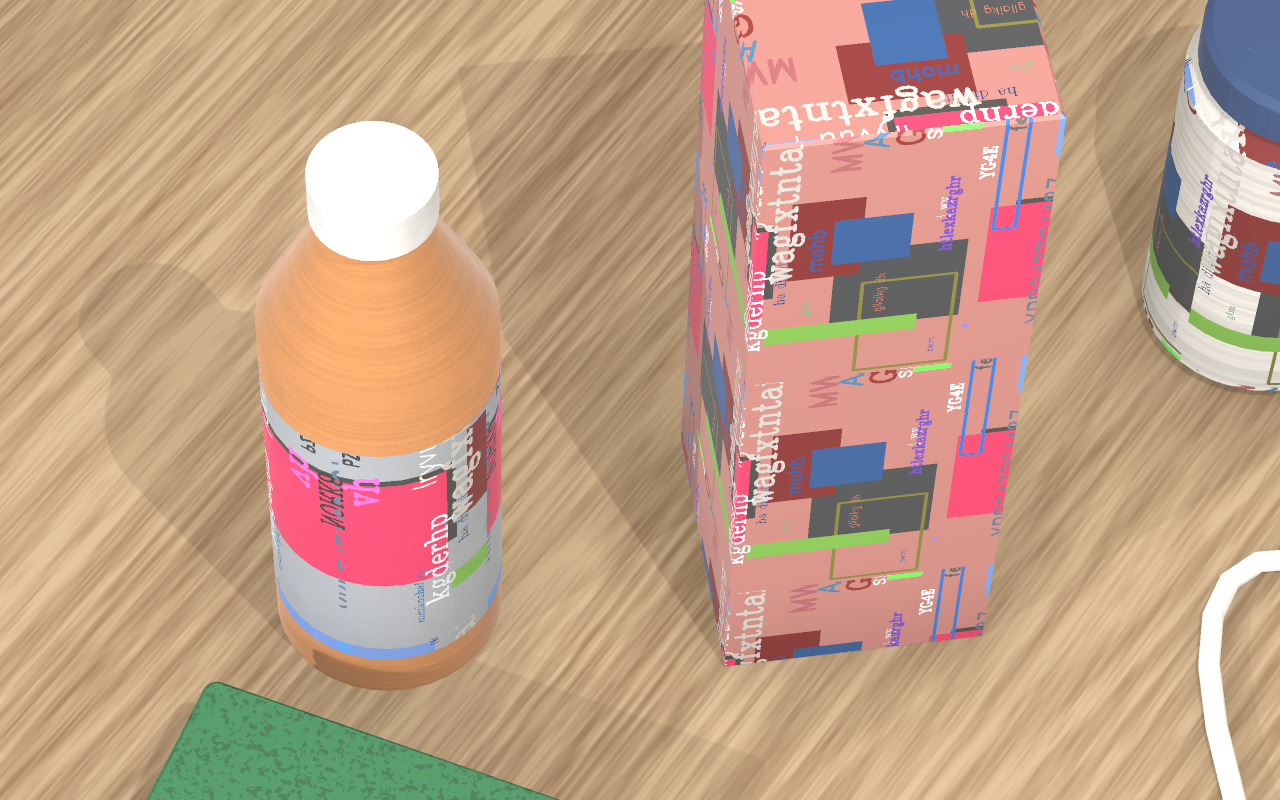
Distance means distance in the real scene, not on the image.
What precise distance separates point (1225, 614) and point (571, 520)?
0.559 feet

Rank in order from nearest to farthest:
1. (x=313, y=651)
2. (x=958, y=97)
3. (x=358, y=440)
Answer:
(x=958, y=97), (x=358, y=440), (x=313, y=651)

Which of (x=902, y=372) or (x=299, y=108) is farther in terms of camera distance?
(x=299, y=108)

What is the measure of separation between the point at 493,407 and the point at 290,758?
4.07 inches

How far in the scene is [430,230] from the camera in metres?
1.008

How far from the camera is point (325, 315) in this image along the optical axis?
1020 mm

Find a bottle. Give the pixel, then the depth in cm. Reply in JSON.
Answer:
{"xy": [382, 420], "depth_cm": 103.2}

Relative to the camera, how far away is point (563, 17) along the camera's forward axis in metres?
1.259

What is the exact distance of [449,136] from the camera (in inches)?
48.55

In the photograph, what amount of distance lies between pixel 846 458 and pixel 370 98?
0.772ft

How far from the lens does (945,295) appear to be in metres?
1.017

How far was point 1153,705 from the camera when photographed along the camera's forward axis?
113.3 centimetres

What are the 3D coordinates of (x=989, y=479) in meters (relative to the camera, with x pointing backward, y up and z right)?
(-1.083, -0.019, 0.085)

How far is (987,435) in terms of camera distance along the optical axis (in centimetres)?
106.7

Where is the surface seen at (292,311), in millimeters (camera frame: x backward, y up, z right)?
(-1027, 20, -80)

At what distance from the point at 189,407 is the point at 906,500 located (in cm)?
20.8

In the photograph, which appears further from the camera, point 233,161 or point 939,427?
point 233,161

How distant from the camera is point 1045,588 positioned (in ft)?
3.781
